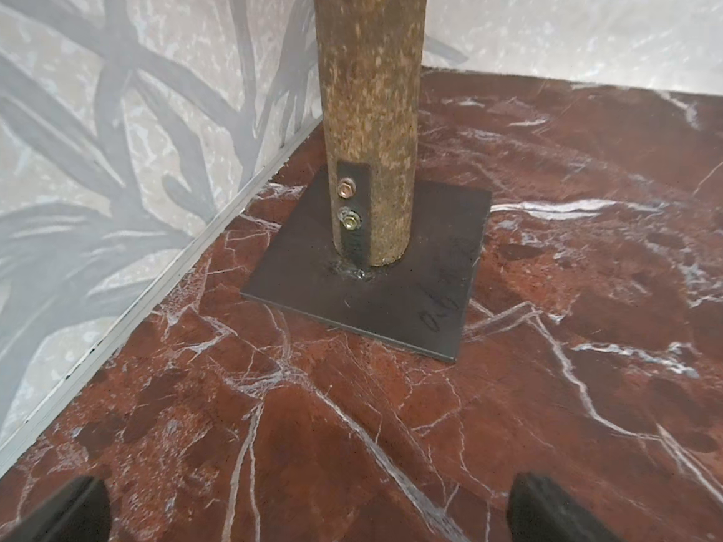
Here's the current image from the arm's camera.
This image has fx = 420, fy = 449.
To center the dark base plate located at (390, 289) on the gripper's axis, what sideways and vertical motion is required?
right: 5.4 cm, down: 5.0 cm
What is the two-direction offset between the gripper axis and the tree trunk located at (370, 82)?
right: 2.9 cm, up: 6.8 cm
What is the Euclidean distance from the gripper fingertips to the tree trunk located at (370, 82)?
16.4 cm
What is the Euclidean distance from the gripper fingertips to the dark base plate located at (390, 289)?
18.5 cm
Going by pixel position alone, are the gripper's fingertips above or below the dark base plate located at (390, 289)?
below
